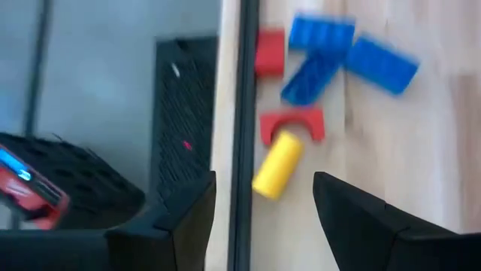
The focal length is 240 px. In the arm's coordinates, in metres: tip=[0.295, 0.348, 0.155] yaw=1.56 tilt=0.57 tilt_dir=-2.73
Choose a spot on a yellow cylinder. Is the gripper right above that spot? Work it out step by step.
Yellow cylinder: at (281, 161)
Spot straight below the gripper: (288, 178)
Gap right in the picture ≈ -0.005 m
Gap up in the picture ≈ 0.017 m
Picture right, in the arm's axes = (cos(yaw), sin(yaw)) = (cos(1.56), sin(1.56)) = (0.011, 1.000)
Picture up, in the arm's axes = (-sin(yaw), cos(yaw)) = (-1.000, 0.011)
Move = gap right × picture right + gap up × picture up = -0.005 × (0.011, 1.000) + 0.017 × (-1.000, 0.011) = (-0.017, -0.005) m
Goal = tip + move = (0.295, 0.348) + (-0.017, -0.005) = (0.278, 0.343) m
Distance to move = √((-0.017)² + (-0.005)²) = 0.018 m
Lined up (within 0.02 m)? 0.018 < 0.02, so yes
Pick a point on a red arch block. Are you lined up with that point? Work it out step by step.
Red arch block: at (308, 116)
Spot straight below the gripper: (288, 178)
Gap right in the picture ≈ 0.021 m
Gap up in the picture ≈ 0.059 m
Picture right, in the arm's axes = (cos(yaw), sin(yaw)) = (cos(1.56), sin(1.56)) = (0.011, 1.000)
Picture up, in the arm's axes = (-sin(yaw), cos(yaw)) = (-1.000, 0.011)
Move = gap right × picture right + gap up × picture up = 0.021 × (0.011, 1.000) + 0.059 × (-1.000, 0.011) = (-0.059, 0.022) m
Goal = tip + move = (0.295, 0.348) + (-0.059, 0.022) = (0.236, 0.370) m
Distance to move = √((-0.059)² + 0.022²) = 0.063 m
Lined up (within 0.02 m)? 0.063 ≥ 0.02, so no
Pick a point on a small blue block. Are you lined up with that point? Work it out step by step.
Small blue block: at (388, 68)
Spot straight below the gripper: (288, 178)
Gap right in the picture ≈ 0.100 m
Gap up in the picture ≈ 0.107 m
Picture right, in the arm's axes = (cos(yaw), sin(yaw)) = (cos(1.56), sin(1.56)) = (0.011, 1.000)
Picture up, in the arm's axes = (-sin(yaw), cos(yaw)) = (-1.000, 0.011)
Move = gap right × picture right + gap up × picture up = 0.100 × (0.011, 1.000) + 0.107 × (-1.000, 0.011) = (-0.106, 0.101) m
Goal = tip + move = (0.295, 0.348) + (-0.106, 0.101) = (0.189, 0.449) m
Distance to move = √((-0.106)² + 0.101²) = 0.146 m
Lined up (within 0.02 m)? 0.146 ≥ 0.02, so no
